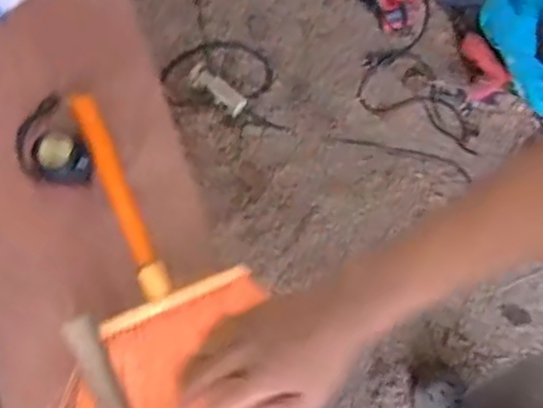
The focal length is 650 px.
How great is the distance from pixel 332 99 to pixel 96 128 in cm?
107.4

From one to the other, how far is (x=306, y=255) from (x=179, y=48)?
0.69m

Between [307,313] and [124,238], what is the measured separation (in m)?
0.29

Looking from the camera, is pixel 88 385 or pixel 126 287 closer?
pixel 88 385

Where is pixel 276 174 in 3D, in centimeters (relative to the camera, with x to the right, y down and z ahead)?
(1.1, -7.3, 165.6)

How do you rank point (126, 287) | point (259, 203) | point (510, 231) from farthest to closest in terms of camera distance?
point (259, 203)
point (126, 287)
point (510, 231)

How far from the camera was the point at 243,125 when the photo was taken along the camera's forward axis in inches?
66.56

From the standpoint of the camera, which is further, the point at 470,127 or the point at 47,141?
the point at 470,127

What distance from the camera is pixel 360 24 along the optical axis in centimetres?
182.1

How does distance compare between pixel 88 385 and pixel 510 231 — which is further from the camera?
pixel 88 385

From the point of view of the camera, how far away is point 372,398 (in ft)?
4.67

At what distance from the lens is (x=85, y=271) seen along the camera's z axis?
0.72 meters

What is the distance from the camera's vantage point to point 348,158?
5.527 feet

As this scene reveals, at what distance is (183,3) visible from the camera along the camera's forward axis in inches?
72.13

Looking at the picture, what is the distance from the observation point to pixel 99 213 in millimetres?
734

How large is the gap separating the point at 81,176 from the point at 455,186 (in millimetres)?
1123

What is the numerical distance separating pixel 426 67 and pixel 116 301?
4.195 ft

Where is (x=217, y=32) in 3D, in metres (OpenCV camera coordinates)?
(-0.149, -0.465, 1.797)

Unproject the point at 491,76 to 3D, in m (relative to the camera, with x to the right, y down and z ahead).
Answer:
(0.547, -0.316, 1.669)

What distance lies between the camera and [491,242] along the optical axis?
0.49 meters

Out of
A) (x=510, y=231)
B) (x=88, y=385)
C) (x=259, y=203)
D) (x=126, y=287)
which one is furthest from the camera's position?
(x=259, y=203)

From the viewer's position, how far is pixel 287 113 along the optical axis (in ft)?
5.66

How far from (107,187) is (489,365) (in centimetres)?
107.2
